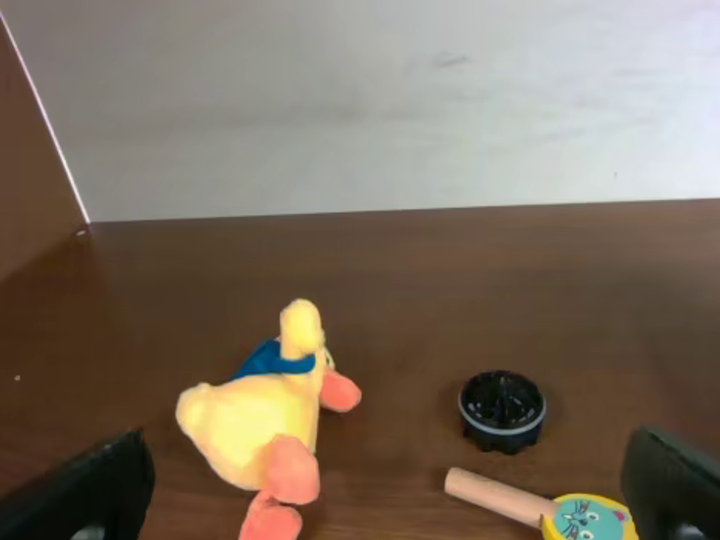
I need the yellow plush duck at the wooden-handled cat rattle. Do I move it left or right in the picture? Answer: right
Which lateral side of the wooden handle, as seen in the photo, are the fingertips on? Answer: left
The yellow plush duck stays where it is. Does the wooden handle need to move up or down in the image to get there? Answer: up
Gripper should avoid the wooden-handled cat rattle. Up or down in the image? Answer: up
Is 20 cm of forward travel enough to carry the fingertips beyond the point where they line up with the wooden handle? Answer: yes
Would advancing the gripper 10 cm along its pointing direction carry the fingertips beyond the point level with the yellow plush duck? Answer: no
